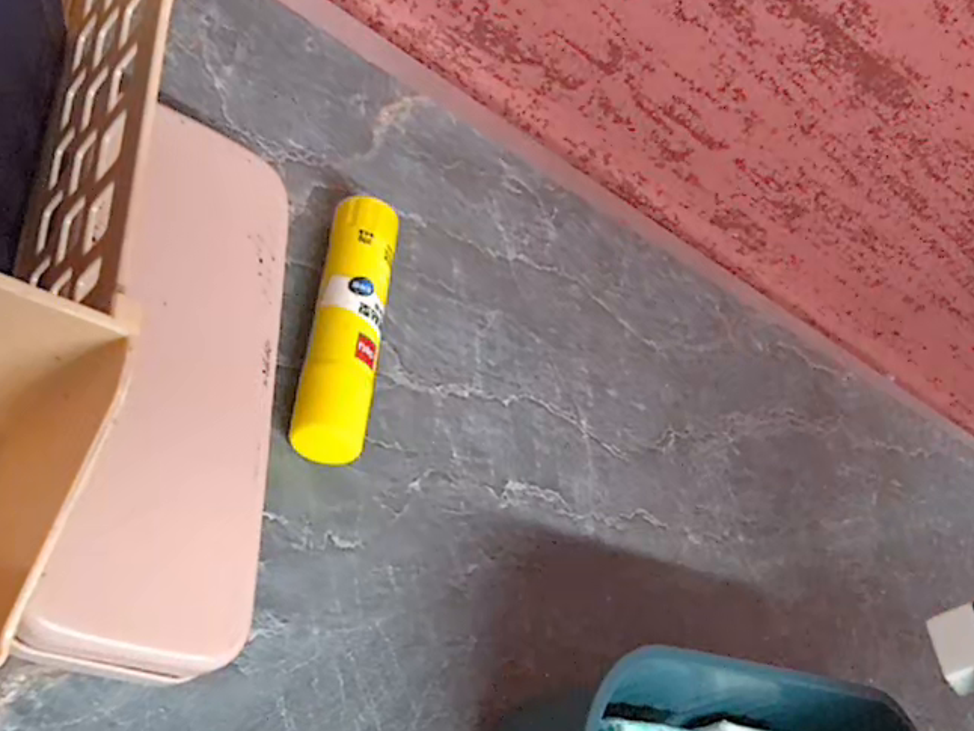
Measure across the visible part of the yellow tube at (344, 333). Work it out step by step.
Real size ≈ 9.9 cm
Edges: (322, 463), (369, 198)
Apparent size = sqrt((369 - 322)^2 + (463 - 198)^2) = 269 px
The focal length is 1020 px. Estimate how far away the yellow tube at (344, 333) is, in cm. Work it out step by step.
Distance = focal length * real size / apparent size = 1020 * 9.9 / 269 = 37.5 cm
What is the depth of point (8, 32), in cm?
27.7
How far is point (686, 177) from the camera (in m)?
0.57
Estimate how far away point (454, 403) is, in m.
0.42
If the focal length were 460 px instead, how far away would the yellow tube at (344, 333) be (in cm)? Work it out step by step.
Distance = focal length * real size / apparent size = 460 * 9.9 / 269 = 16.9 cm
